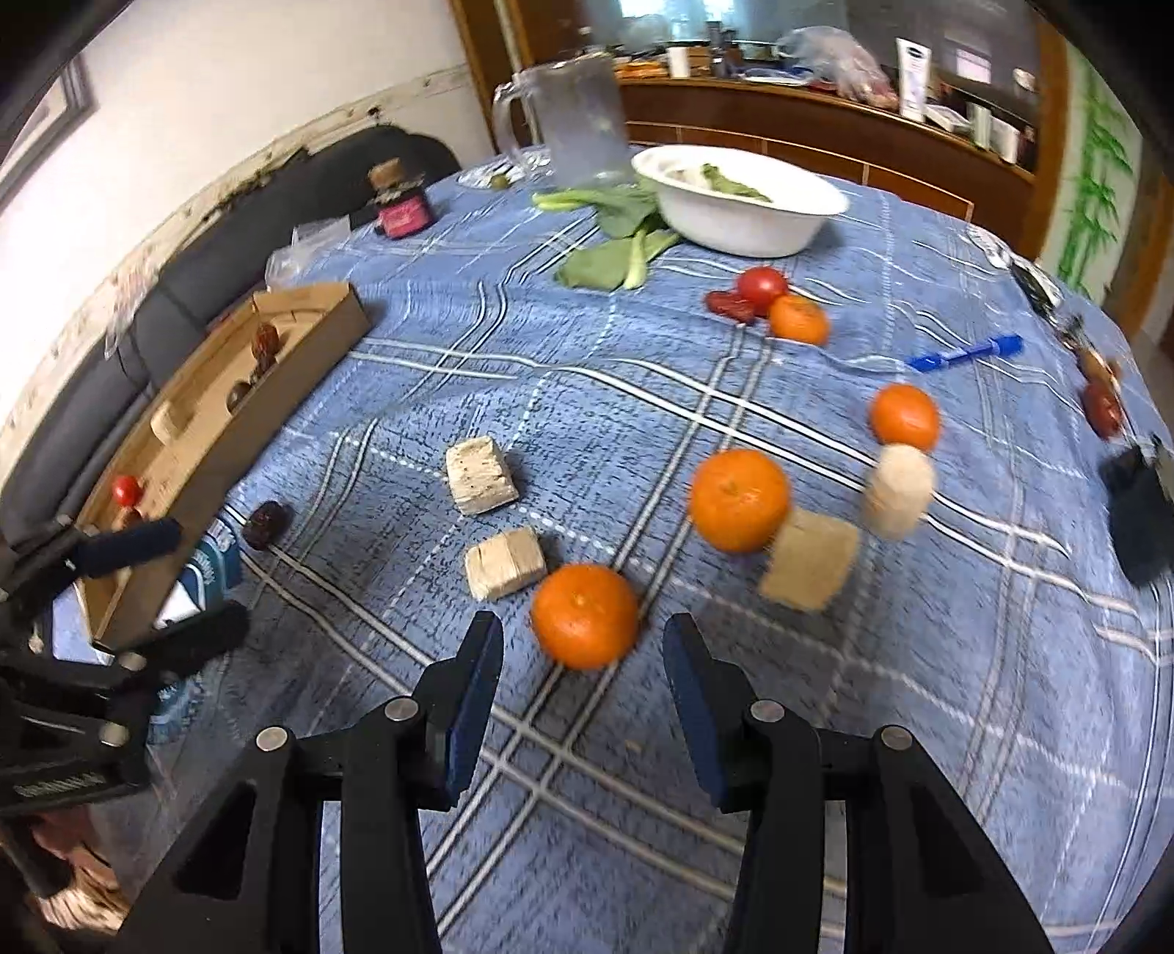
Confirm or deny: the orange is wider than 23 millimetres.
yes

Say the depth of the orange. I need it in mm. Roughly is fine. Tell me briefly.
128 millimetres, roughly.

